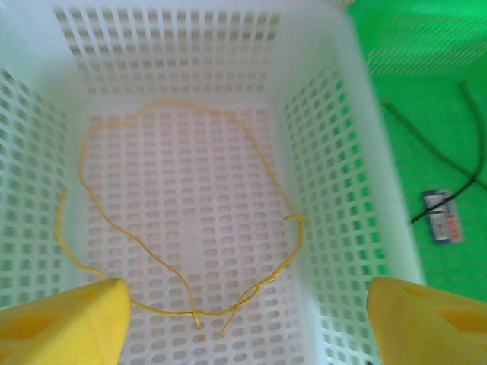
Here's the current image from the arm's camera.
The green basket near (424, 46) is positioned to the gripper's right.
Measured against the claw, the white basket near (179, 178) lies left.
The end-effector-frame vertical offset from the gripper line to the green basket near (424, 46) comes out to 6.6 cm up.
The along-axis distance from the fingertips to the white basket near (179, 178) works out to 17.6 cm.
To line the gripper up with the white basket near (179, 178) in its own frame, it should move 6.1 cm left and 4.2 cm down.
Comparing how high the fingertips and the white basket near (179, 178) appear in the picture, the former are lower.
